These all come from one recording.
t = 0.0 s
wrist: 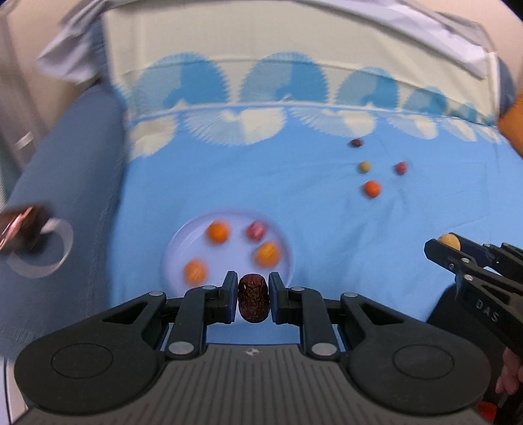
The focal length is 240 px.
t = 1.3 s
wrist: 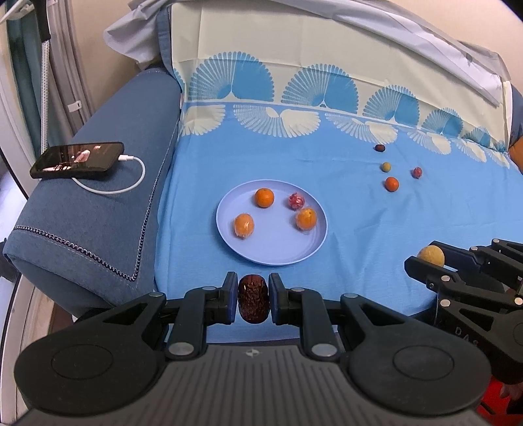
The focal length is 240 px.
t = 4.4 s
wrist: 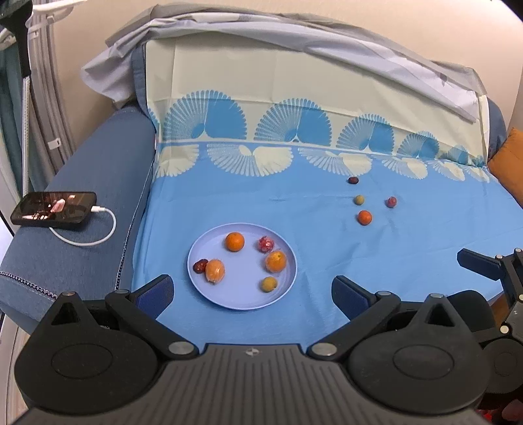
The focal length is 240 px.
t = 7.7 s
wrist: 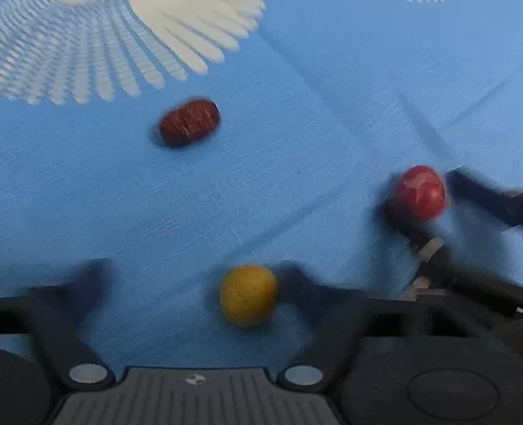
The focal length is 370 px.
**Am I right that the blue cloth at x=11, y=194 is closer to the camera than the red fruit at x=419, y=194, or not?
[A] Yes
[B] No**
A

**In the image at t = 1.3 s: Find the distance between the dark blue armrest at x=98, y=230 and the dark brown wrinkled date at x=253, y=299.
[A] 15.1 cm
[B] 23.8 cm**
B

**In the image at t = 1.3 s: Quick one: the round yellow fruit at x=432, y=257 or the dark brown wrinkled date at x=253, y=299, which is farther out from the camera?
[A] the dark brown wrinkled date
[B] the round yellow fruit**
B

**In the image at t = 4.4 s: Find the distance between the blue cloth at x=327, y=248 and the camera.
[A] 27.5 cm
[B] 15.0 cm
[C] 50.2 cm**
C

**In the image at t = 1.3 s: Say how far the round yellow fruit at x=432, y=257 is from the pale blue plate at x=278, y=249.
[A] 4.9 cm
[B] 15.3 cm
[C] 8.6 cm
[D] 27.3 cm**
D

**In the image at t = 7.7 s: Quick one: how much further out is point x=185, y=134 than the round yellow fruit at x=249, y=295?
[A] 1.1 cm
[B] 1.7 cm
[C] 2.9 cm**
C

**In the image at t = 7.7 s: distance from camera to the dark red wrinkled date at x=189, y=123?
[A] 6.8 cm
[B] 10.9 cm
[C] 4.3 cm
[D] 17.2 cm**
D

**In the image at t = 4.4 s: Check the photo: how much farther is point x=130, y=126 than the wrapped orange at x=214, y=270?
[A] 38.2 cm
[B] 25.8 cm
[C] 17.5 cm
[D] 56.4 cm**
C

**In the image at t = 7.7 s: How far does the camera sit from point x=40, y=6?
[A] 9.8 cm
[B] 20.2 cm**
B

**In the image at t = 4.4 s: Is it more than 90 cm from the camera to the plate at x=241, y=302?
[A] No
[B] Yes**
A

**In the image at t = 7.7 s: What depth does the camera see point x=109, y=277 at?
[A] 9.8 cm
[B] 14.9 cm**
B

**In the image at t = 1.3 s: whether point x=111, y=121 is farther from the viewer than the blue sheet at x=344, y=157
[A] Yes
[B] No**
B

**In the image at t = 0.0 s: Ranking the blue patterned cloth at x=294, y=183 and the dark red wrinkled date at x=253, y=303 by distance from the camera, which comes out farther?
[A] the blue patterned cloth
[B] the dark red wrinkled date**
A

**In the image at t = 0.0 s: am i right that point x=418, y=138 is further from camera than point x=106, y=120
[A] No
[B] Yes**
B

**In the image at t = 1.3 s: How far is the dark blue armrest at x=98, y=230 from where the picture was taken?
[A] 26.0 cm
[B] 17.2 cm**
A

